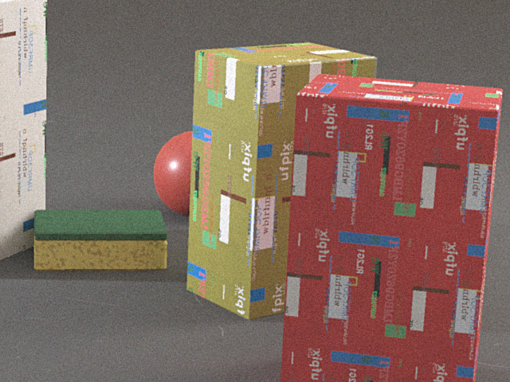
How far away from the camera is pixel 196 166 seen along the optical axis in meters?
0.846

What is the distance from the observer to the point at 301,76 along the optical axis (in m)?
0.803

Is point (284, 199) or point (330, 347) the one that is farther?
point (284, 199)

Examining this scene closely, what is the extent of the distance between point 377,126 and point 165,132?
2.231 ft

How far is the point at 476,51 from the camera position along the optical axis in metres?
1.957

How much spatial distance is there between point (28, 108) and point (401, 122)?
337 mm

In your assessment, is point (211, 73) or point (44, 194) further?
point (44, 194)

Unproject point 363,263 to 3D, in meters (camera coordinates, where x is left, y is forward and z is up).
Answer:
(-0.054, 0.683, -0.036)

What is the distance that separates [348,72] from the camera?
2.709ft

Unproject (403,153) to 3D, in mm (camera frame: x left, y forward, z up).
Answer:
(-72, 665, 18)

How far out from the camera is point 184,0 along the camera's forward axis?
2.390 m

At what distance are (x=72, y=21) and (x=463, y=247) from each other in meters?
1.465

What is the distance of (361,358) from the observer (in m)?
0.695

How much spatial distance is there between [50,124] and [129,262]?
46.7cm

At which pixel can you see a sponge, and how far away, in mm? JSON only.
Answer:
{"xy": [100, 240], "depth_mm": 895}

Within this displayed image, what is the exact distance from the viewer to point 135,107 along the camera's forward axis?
144.0 centimetres

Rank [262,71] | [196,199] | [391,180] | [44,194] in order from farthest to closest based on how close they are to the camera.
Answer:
[44,194], [196,199], [262,71], [391,180]

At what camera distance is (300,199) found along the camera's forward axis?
68.2cm
